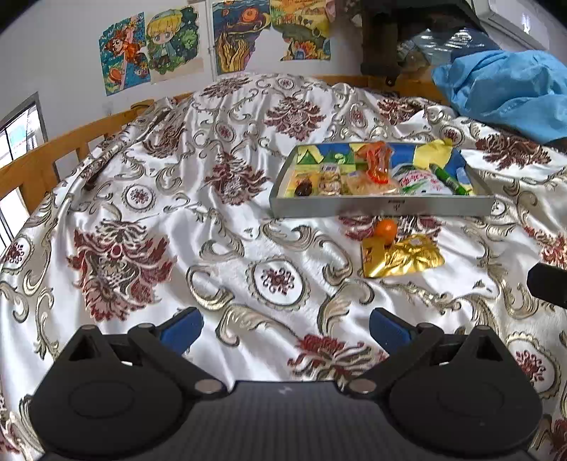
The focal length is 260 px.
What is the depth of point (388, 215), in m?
0.356
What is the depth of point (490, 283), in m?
0.203
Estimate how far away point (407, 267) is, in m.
0.270
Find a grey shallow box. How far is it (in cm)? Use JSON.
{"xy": [381, 207], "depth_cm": 35.0}
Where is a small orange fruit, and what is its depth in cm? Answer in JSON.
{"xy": [386, 228], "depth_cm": 30.7}
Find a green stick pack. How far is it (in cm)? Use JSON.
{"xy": [450, 179], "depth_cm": 35.5}
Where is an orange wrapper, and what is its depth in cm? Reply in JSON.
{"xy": [378, 163], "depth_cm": 38.9}
